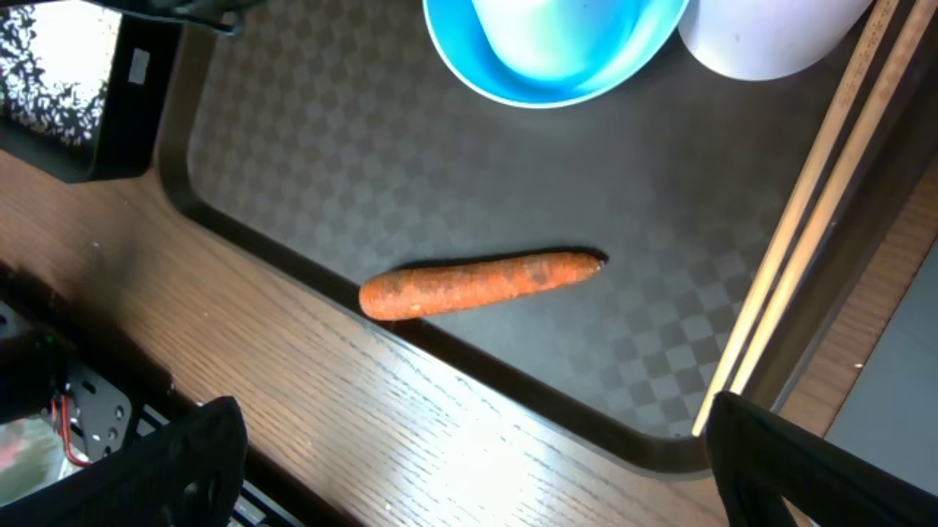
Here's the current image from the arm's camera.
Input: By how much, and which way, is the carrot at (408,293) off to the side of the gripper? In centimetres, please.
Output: left 3.2
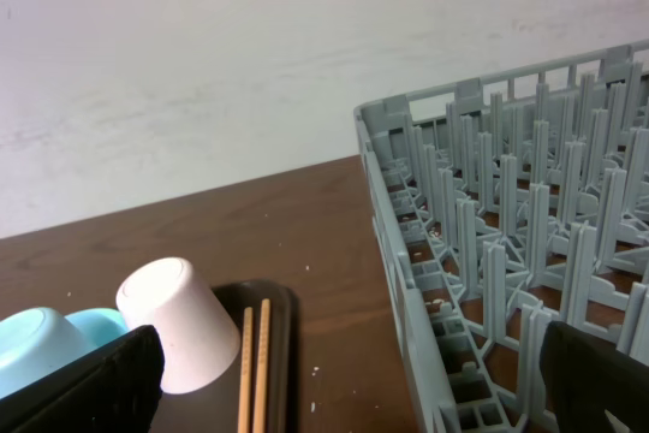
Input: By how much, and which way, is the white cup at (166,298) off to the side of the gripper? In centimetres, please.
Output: left 12.2
